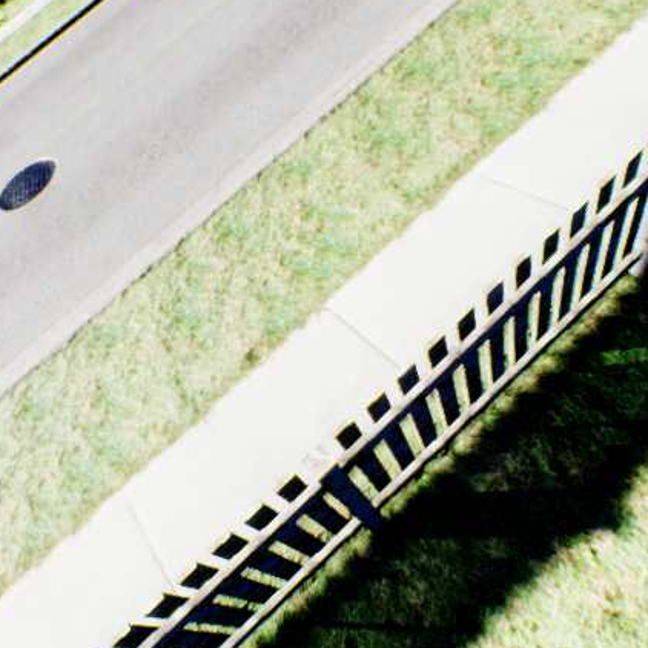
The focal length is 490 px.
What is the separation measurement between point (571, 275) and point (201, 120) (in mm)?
5365

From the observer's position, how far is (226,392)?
4008 mm

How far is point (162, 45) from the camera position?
27.4ft

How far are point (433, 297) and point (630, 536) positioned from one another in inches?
74.5

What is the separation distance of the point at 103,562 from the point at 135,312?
2.35 meters

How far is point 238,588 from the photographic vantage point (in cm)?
254

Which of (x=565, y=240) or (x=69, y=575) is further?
(x=69, y=575)

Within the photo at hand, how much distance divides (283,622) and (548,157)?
13.4 feet

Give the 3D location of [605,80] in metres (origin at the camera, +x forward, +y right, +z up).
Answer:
(4.62, 2.38, 2.10)

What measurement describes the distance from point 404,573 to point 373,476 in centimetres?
71

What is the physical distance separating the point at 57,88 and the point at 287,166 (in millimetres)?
6644

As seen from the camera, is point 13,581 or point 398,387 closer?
point 398,387

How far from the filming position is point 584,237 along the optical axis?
2.69 meters

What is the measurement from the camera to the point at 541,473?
3.18 meters

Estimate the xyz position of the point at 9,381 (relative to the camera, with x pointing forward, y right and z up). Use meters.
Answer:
(4.84, -3.36, -0.62)

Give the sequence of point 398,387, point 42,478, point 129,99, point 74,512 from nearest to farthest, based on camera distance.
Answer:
point 398,387 → point 74,512 → point 42,478 → point 129,99

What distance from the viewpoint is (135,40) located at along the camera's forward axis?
887cm

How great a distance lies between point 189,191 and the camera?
5.85 m

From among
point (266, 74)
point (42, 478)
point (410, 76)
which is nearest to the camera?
point (42, 478)

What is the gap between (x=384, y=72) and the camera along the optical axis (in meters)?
5.68

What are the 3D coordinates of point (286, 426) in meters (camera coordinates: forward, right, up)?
(3.70, -0.31, -0.77)

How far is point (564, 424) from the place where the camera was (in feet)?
10.8

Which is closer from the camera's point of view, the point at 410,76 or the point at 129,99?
the point at 410,76
